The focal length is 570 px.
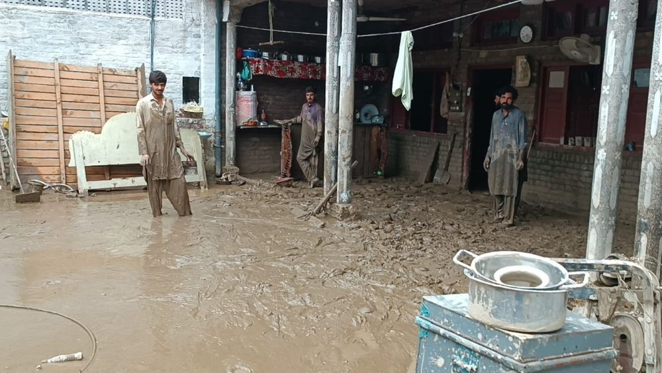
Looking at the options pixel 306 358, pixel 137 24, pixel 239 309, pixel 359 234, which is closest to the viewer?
pixel 306 358

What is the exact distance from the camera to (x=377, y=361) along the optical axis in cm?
373

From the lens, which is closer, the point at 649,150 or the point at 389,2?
the point at 649,150

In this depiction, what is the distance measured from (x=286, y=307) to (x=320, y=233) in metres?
2.33

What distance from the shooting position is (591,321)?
2455 mm

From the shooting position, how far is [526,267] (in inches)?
98.0

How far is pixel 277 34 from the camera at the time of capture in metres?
11.4

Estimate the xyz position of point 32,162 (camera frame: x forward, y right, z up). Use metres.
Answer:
(8.96, -4.67, 0.37)

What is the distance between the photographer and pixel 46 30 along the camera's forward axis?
31.1ft

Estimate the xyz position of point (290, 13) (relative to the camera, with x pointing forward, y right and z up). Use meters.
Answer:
(11.42, -0.80, 3.45)

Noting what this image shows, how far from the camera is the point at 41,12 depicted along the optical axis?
9.42 meters

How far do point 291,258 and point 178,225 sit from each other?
187cm

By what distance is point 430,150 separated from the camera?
1096 centimetres

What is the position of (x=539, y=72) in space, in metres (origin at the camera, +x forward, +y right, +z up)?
(8.72, 3.18, 1.73)

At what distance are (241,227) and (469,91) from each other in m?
5.09

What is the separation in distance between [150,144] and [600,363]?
5.92 m

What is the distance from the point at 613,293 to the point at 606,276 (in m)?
1.28

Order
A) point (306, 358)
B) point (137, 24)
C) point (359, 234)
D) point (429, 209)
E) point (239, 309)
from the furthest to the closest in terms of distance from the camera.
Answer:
point (137, 24) > point (429, 209) > point (359, 234) > point (239, 309) > point (306, 358)

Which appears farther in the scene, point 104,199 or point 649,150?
point 104,199

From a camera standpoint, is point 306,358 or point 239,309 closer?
point 306,358

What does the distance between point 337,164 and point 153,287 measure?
11.7ft

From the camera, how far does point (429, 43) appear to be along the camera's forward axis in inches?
434

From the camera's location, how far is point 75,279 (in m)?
5.07
